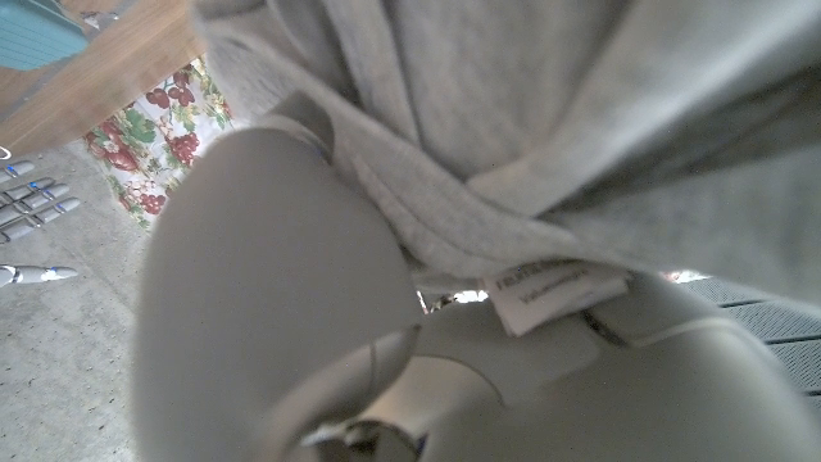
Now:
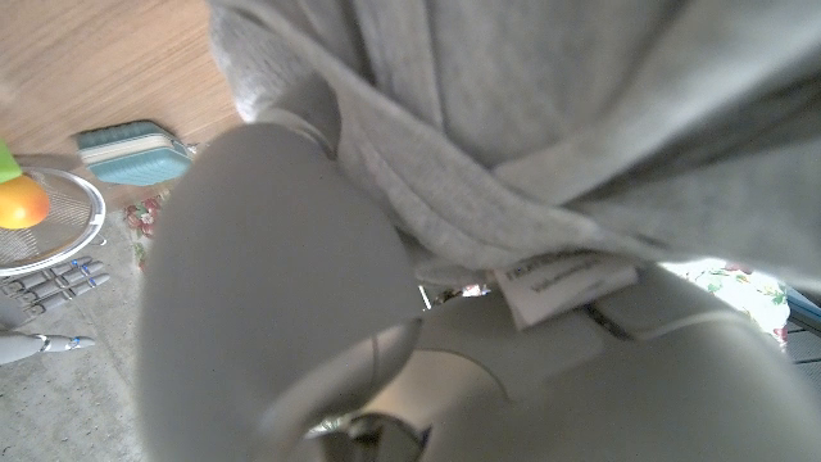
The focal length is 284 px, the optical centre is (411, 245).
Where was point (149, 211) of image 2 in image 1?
[110, 137]
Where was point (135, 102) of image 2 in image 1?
out of view
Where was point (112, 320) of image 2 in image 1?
[105, 257]
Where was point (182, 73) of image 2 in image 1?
out of view
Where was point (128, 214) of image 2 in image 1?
[90, 143]
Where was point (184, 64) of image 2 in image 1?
out of view
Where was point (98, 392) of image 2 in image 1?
[110, 325]
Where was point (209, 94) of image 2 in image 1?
out of view
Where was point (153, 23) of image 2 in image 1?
out of view
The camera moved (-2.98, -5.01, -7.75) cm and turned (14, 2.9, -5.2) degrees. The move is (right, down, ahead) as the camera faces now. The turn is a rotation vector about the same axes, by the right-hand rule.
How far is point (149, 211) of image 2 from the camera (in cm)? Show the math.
Match in image 1: (110, 137)
Lens distortion: small, but non-square pixels can throw off triangulation
Depth by eye ~ 75.4 cm
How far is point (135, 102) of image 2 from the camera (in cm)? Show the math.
Match in image 1: out of view, so can't triangulate
Depth by eye ~ 25.8 cm
